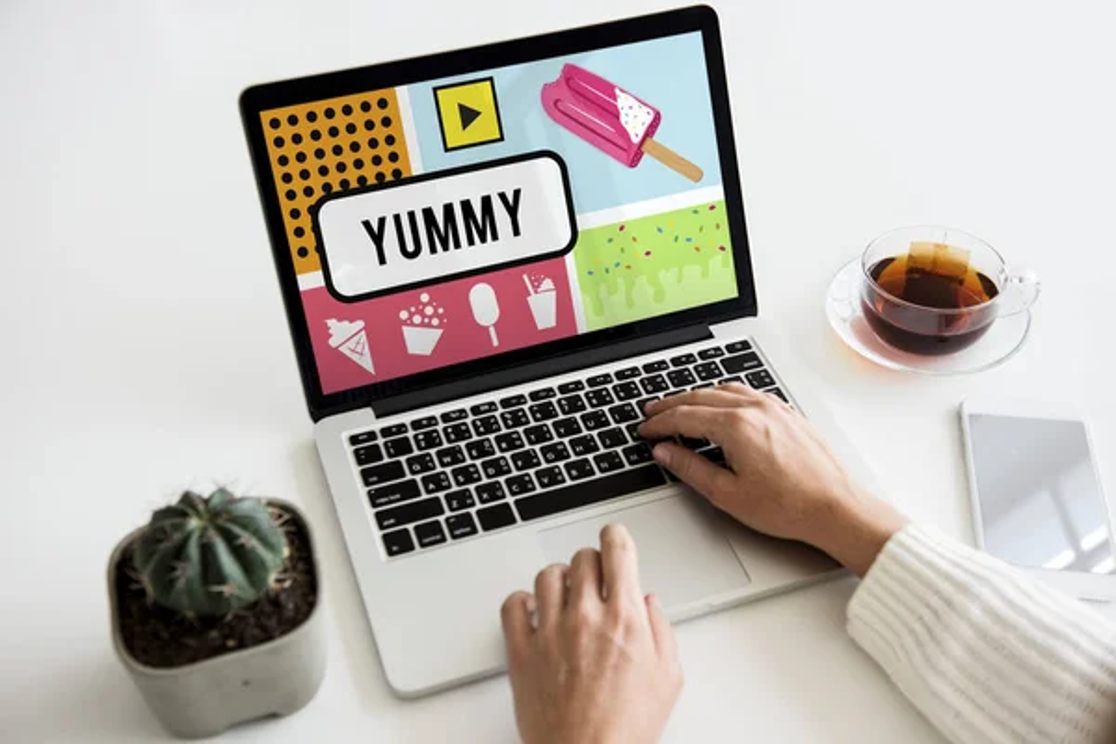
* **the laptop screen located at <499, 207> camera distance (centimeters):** 119
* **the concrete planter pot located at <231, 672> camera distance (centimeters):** 96
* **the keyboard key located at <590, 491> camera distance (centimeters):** 113
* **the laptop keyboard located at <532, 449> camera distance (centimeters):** 115
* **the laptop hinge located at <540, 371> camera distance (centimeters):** 121
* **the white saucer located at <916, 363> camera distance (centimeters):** 125
